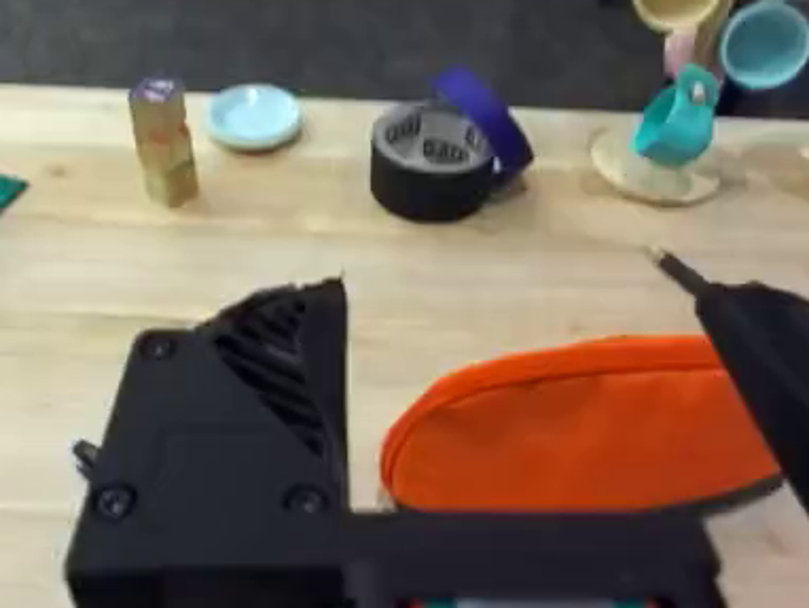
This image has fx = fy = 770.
The real width of the black tape roll at 428,147 is roughly 8.7 cm.
From the lens, the black tape roll at 428,147 is about 62.6 cm away.
